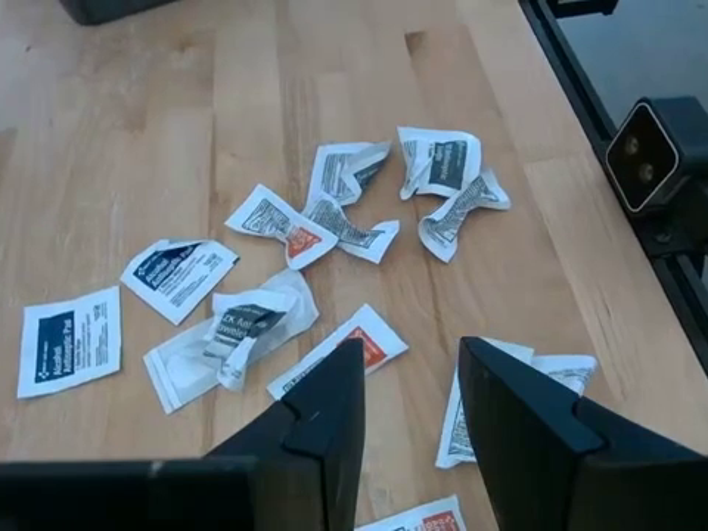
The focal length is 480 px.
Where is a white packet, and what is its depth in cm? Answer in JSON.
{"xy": [70, 351], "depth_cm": 24.3}
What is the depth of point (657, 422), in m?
0.20
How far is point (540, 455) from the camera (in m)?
0.07
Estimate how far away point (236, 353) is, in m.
0.22
